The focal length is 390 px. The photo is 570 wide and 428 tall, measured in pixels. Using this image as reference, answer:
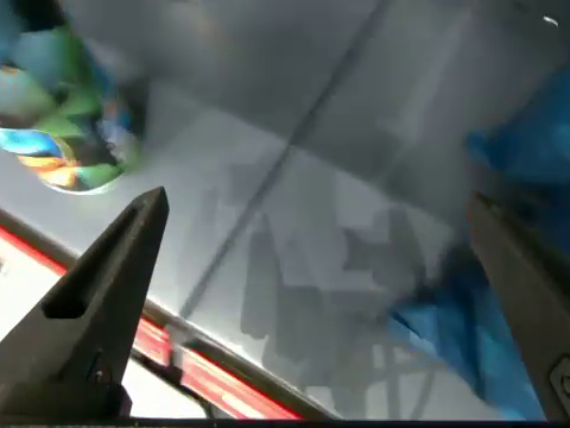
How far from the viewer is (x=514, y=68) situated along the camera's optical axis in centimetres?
28.4

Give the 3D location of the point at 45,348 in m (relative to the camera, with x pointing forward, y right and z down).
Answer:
(0.069, -0.043, 0.024)

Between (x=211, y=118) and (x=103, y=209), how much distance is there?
9.2 cm

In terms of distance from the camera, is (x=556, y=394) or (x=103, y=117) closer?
(x=556, y=394)

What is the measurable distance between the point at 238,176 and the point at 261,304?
0.084 m

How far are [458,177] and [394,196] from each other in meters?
0.047

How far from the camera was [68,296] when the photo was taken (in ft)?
0.271

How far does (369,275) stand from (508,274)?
0.434 ft

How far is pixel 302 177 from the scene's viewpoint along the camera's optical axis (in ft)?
0.827

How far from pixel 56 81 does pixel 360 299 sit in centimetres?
18.4

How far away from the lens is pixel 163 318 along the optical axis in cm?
22.0

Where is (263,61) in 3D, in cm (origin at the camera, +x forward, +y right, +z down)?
(28.5, -1.6, -11.3)

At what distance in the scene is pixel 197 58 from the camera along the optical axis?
0.284m

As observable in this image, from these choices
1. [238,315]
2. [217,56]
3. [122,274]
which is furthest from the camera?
[217,56]

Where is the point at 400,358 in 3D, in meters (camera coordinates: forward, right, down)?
(0.212, 0.064, 0.080)

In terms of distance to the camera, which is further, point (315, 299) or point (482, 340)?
point (315, 299)

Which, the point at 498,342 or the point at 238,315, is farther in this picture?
the point at 238,315

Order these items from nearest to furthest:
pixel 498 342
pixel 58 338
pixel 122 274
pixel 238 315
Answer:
pixel 58 338 < pixel 122 274 < pixel 498 342 < pixel 238 315

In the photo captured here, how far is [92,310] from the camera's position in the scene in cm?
7.8

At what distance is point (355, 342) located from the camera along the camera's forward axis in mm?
215

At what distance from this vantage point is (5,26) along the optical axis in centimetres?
13.1

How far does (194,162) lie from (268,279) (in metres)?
0.092

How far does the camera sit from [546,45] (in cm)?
28.7
